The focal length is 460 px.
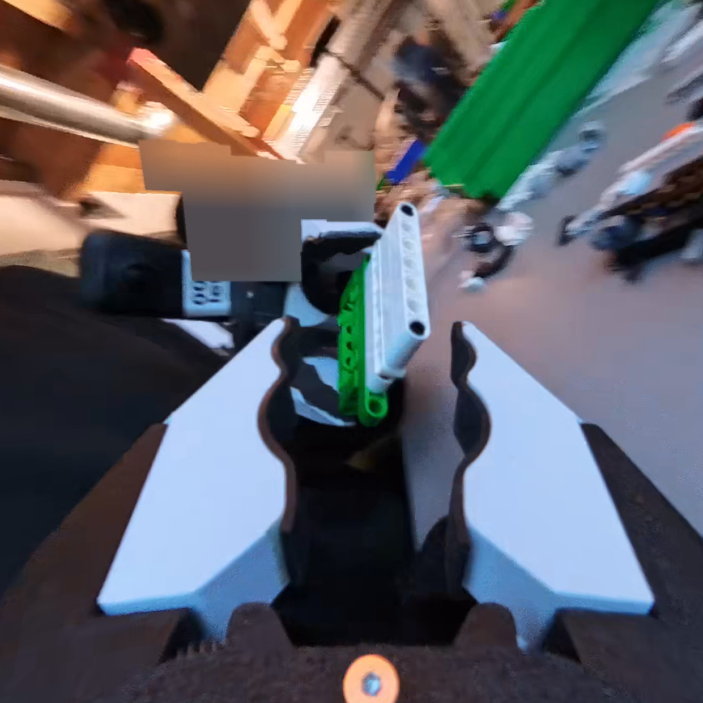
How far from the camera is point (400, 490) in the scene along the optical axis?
32.0 cm

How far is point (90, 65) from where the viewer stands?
3672 millimetres

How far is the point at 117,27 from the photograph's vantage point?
11.375 ft

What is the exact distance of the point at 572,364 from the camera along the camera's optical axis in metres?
0.229

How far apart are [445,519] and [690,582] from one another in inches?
7.37

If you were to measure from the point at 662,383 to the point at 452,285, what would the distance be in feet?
1.195

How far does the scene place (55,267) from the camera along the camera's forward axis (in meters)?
3.204

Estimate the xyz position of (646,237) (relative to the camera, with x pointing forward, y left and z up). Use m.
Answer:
(0.229, -0.154, 0.058)

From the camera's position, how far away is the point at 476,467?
8.0 centimetres

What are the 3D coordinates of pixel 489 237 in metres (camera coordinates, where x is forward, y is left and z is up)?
(0.470, -0.146, 0.116)

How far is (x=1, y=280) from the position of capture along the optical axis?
38.2 centimetres

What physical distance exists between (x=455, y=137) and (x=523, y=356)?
13.76 inches

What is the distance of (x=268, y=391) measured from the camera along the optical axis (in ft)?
0.333

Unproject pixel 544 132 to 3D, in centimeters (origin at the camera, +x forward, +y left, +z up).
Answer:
(52.7, -22.7, 25.1)

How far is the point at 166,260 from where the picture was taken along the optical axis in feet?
0.884
